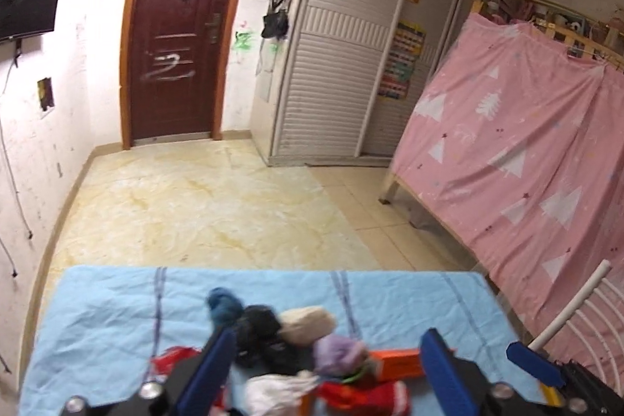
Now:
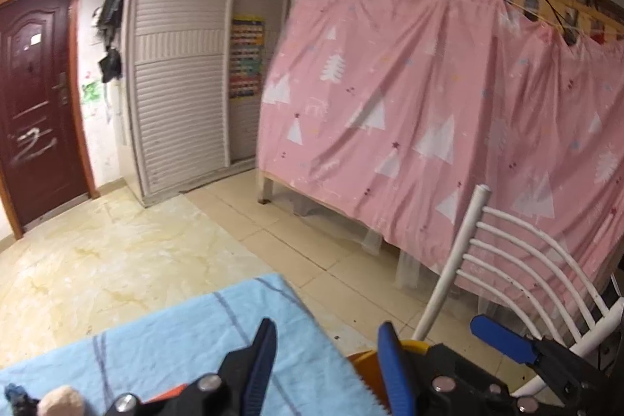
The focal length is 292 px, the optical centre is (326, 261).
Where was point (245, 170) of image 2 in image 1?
[371, 165]
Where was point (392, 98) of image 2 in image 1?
[534, 152]
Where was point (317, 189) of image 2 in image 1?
[442, 209]
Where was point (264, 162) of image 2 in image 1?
[398, 166]
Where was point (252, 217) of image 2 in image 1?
[370, 212]
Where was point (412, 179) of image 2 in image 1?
[530, 232]
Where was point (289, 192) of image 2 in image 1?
[411, 202]
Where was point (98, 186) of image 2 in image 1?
[223, 130]
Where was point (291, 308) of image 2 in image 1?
[494, 304]
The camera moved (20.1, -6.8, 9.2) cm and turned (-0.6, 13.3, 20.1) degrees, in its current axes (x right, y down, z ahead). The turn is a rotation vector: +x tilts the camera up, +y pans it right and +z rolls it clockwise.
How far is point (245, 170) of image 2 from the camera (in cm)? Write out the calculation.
In image 1: (371, 165)
Lens distortion: too large to triangulate
Estimated depth ≈ 234.9 cm
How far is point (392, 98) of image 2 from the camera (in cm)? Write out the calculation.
In image 1: (534, 152)
Lens distortion: too large to triangulate
Estimated depth ≈ 116.4 cm
